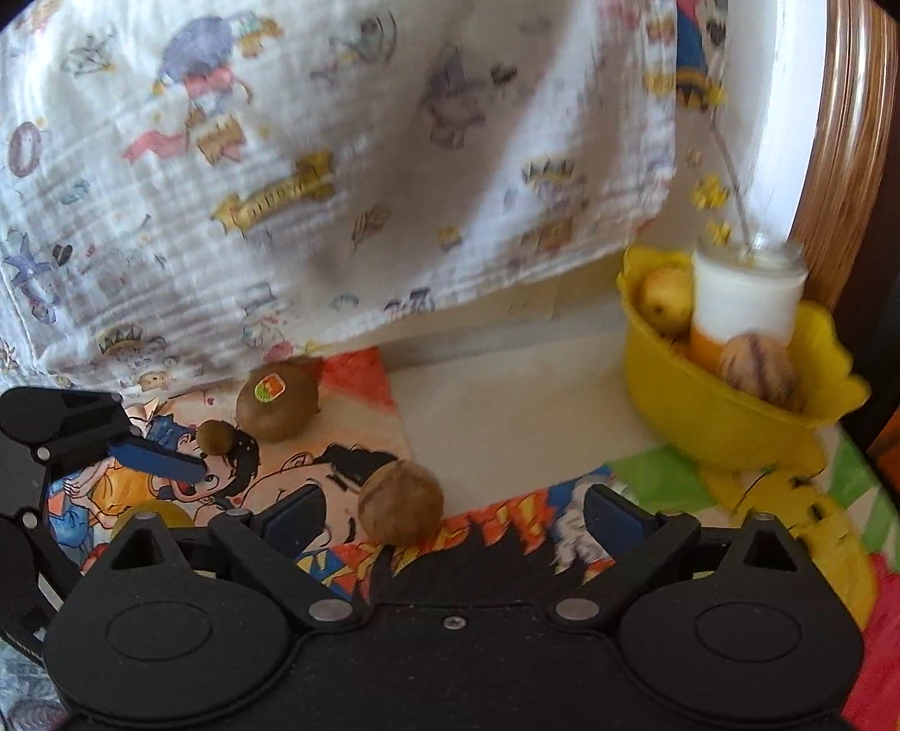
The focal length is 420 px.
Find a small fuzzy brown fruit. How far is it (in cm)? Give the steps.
Location: (401, 501)
Opposite edges: (359, 501), (442, 506)
Apparent span = √((442 - 359)² + (506 - 501)²) = 83 px
Physical span ≈ 4.6 cm
Depth = focal length × physical span / apparent span = 420 × 4.6 / 83 = 23.3 cm
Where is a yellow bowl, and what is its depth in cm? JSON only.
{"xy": [723, 427], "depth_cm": 22.0}
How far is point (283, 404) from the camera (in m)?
0.27
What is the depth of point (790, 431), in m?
0.20
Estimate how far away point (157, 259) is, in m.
0.19
